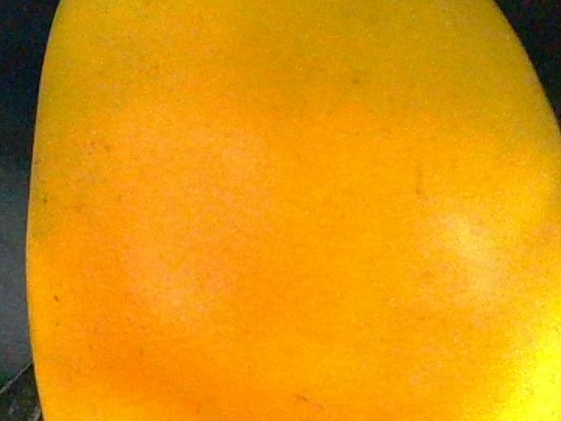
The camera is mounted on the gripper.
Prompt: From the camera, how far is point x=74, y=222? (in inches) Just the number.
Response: 2.5

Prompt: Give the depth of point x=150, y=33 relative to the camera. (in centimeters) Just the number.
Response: 6.1

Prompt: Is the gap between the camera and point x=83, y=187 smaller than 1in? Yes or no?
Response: no

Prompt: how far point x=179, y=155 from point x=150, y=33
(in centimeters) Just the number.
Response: 1.3

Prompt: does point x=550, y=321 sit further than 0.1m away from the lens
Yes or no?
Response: no

